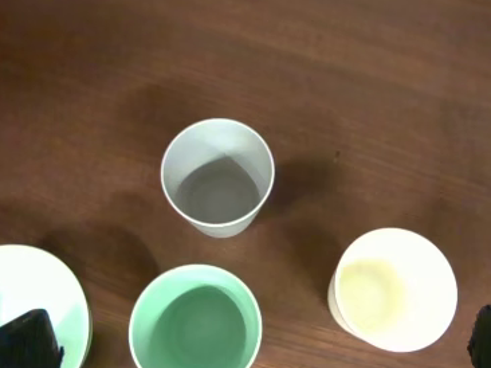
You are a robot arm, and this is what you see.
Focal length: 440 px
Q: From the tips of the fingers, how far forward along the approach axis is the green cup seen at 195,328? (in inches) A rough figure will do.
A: Roughly 7 in.
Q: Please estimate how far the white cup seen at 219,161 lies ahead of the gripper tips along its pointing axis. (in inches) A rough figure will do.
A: Roughly 10 in.
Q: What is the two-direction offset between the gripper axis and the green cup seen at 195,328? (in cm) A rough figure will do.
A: 6 cm to the left, 18 cm down.
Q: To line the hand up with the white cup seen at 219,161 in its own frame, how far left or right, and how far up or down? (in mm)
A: 41 mm to the left, 74 mm down.
